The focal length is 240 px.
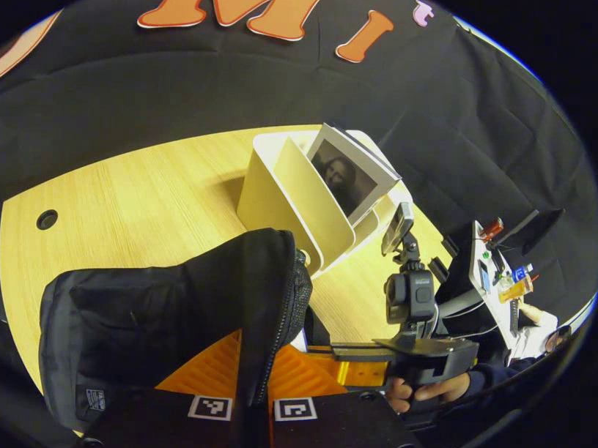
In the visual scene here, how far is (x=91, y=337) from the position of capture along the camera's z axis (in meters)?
0.188

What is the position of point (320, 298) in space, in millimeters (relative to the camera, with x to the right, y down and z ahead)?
(45, 156, 420)

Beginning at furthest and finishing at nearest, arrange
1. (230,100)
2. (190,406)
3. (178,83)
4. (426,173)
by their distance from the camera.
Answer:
(426,173), (230,100), (178,83), (190,406)

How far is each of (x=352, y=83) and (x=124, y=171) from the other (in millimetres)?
774

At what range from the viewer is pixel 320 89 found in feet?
2.126

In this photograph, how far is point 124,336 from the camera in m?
0.217

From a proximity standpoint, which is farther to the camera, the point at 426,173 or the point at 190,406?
the point at 426,173

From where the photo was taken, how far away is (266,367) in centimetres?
8.8

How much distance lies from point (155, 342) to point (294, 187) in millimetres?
374

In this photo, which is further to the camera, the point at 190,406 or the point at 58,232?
the point at 58,232

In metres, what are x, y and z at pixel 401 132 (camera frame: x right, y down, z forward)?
(0.538, -0.524, 1.021)

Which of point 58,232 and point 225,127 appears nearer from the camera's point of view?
point 58,232

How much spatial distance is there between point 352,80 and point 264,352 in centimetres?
87.9

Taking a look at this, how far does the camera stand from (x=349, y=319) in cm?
41.2

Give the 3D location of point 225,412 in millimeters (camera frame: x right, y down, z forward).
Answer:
(-20, 71, 51)

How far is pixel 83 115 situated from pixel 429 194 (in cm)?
143.0

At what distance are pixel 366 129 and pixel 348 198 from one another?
84.3cm

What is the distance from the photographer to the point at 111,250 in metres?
0.316

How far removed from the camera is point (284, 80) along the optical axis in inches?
21.68

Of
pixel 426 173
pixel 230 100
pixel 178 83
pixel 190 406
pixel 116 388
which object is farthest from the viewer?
pixel 426 173

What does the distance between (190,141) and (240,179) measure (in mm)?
210

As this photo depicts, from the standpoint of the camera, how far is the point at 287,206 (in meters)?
0.335

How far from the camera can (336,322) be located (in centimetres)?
39.9
